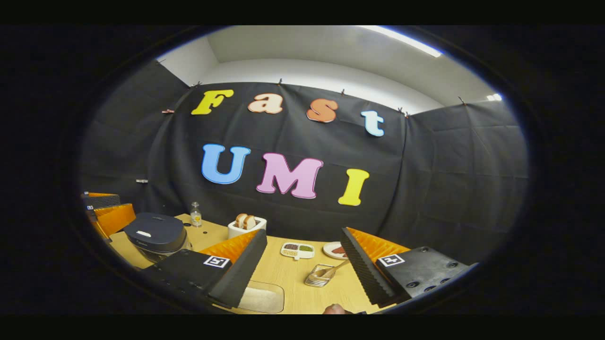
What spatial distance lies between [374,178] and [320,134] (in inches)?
18.67

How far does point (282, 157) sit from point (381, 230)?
0.936 m

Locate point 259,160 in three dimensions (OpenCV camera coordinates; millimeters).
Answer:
(-253, -137, 807)

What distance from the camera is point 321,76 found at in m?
0.827

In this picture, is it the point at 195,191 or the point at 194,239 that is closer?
the point at 194,239

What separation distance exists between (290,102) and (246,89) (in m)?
0.382

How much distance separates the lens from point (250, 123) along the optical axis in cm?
78.6

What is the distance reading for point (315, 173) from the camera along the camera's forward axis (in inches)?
32.68

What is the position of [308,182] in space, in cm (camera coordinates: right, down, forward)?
(3.4, 0.7, 83.0)

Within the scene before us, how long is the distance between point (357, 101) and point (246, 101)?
2.600ft

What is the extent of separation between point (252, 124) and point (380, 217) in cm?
113.1

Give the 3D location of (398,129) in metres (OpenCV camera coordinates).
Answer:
(0.760, -0.471, 0.853)

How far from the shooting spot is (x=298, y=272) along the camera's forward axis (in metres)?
0.468

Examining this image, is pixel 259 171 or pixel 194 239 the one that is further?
pixel 259 171

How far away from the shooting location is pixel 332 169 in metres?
0.837

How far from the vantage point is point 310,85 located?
0.824m

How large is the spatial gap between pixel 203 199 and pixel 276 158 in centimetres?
61.5

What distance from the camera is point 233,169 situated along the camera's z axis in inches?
31.66

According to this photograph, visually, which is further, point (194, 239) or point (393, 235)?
point (393, 235)

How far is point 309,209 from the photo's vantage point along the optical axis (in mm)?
841

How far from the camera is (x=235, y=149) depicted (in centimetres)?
79.4
